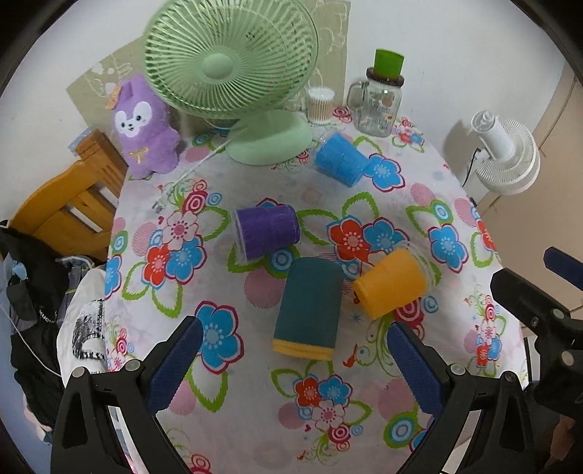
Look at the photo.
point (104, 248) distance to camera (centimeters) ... 60.8
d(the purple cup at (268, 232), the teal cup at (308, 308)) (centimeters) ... 9.8
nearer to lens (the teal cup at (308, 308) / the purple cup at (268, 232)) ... teal cup
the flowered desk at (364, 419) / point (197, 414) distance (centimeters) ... 21.6
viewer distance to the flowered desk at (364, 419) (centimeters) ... 21.2
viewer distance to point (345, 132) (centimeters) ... 40.6
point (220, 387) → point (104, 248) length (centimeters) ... 73.7
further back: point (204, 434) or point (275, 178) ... point (275, 178)
